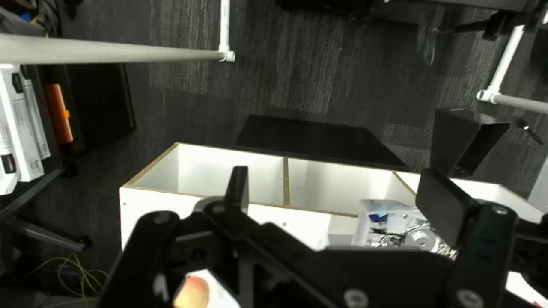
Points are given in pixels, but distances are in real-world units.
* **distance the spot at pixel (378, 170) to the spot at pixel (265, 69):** 2 ft
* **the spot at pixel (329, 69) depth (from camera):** 4 ft
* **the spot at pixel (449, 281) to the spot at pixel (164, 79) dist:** 4 ft
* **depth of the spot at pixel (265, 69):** 4 ft
